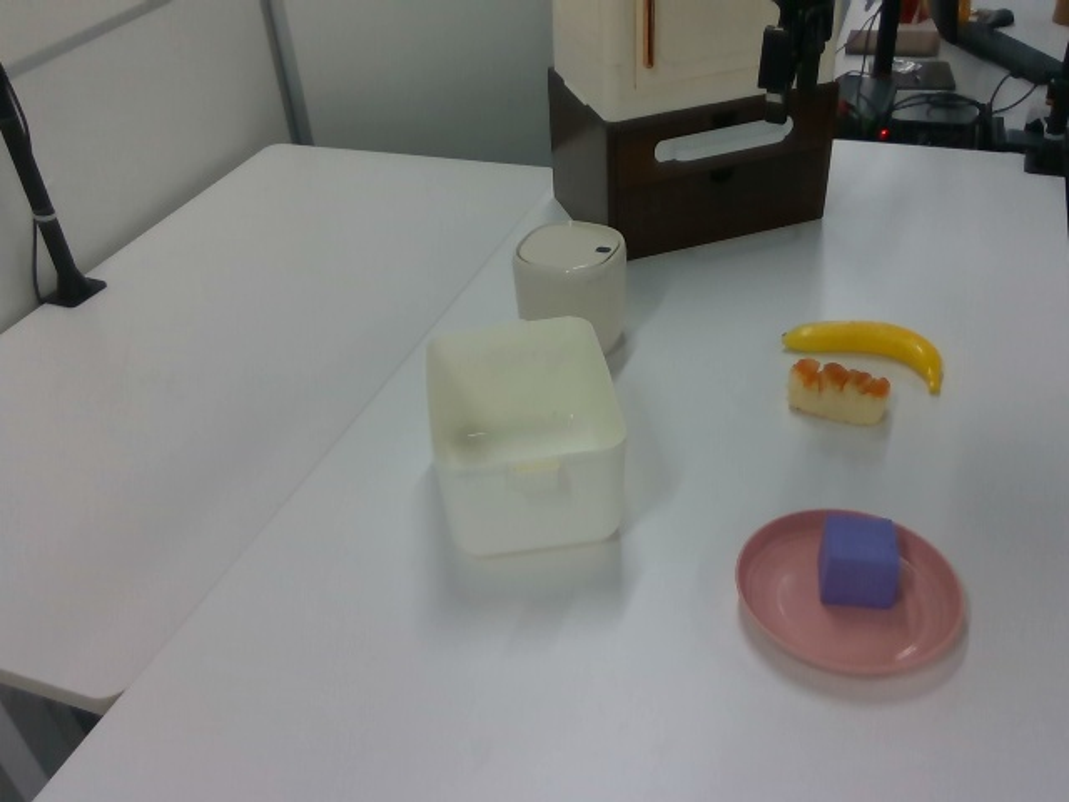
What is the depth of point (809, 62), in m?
1.103
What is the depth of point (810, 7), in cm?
99.1
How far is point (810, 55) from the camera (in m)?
1.099
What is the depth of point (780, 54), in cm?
99.4
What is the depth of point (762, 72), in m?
1.013
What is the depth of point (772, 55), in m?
1.001
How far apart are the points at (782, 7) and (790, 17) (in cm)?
1.3
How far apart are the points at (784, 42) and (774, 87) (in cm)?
4.5
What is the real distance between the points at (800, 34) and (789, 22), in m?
0.021
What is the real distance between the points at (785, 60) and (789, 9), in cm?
5.0
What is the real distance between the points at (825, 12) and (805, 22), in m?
0.074
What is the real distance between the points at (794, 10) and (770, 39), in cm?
3.7
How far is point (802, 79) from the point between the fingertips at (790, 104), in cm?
4.5
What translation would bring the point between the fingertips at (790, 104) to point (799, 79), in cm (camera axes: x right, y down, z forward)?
1.5, -3.5, 2.5
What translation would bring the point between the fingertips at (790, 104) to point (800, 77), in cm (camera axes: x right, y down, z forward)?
1.7, -3.6, 2.3
